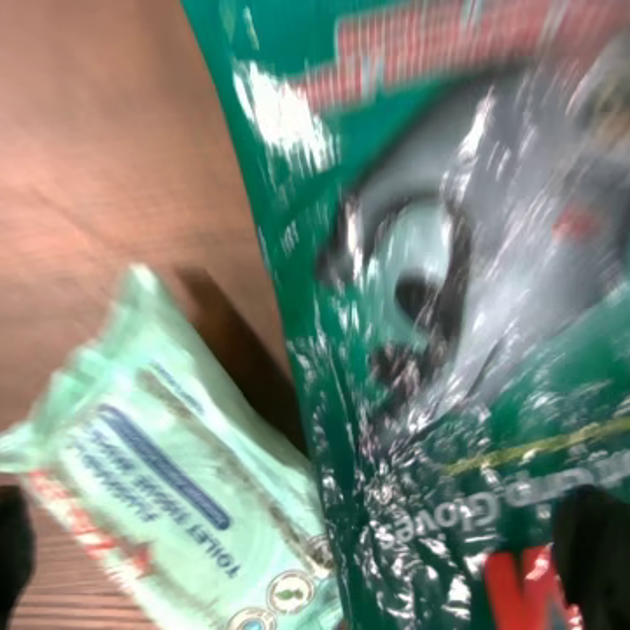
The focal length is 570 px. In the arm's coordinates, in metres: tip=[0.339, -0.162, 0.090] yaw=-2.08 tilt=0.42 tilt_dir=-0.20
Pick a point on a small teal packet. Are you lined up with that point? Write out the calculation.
Small teal packet: pixel (172, 482)
Where the gripper would land: (329, 418)
Error right in the image ≈ -0.044 m
Error up in the image ≈ -0.019 m
Image right, in the arm's axes = (cos(yaw), sin(yaw)) = (cos(-2.08), sin(-2.08)) = (-0.487, -0.873)
Image up, in the arm's axes = (-sin(yaw), cos(yaw)) = (0.873, -0.487)
Move = error right × image right + error up × image up = -0.044 × (-0.487, -0.873) + (-0.019) × (0.873, -0.487) = (0.005, 0.048) m
New position = tip + move = (0.339, -0.162) + (0.005, 0.048) = (0.344, -0.114) m
Length of the move = √(0.005² + 0.048²) = 0.048 m
Lined up (within 0.02 m)? 0.048 ≥ 0.02, so no
